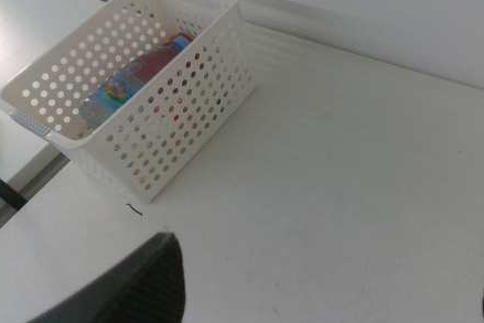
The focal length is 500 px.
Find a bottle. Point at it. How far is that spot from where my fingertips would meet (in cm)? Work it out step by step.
Where the fingertips would meet: at (335, 269), depth ≈ 11.9 cm
Bottle: at (135, 75), depth ≈ 60.4 cm
Ahead = object depth − fingertip depth = 60.4 − 11.9 = 48.5 cm
Right of the fingertips ≈ -21.5 cm
Down from the fingertips ≈ -10.5 cm
Distance = √(ahead² + right² + down²) = √(48.5² + (-21.5)² + (-10.5)²) = 54.1 cm
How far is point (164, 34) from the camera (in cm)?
73.6
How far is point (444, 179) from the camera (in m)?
0.554
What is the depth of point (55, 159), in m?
0.708
